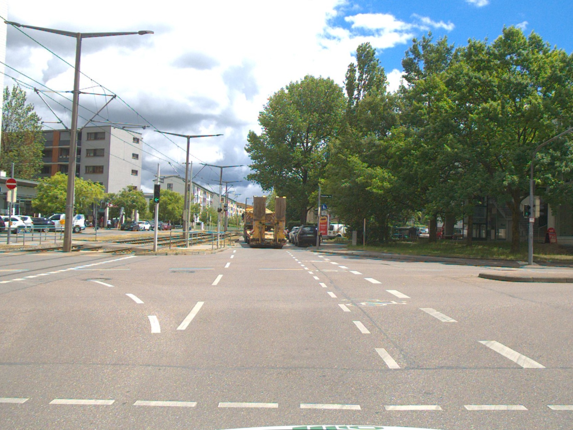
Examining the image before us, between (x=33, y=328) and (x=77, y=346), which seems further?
(x=33, y=328)

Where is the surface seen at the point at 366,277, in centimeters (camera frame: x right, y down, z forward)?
(231, 171, 1651)

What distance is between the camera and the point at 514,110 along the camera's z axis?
35160mm

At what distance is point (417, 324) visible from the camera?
28.7ft

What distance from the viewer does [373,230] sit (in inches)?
1703

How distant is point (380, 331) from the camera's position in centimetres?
820

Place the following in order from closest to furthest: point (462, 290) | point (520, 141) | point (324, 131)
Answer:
point (462, 290), point (520, 141), point (324, 131)

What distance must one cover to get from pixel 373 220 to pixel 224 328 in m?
35.7

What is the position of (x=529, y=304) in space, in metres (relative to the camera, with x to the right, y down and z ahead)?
(4.71, 1.65, 11.04)

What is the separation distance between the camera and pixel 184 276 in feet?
54.1

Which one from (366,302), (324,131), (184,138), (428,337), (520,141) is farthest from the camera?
(324,131)

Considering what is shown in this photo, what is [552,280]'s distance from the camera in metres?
16.1

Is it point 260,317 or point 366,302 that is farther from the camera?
point 366,302

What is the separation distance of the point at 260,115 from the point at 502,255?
52.5 meters

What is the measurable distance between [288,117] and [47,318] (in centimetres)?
6836

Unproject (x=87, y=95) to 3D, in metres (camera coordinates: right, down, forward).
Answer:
(-9.10, -5.21, 26.87)

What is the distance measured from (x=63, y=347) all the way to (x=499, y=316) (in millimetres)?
6743

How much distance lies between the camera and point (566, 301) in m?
11.6

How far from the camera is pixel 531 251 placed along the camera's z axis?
33.9m

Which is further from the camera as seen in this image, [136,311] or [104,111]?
[104,111]

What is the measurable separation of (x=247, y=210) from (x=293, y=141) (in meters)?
25.4

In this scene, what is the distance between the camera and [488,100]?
31.2 m

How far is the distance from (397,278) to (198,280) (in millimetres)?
5615
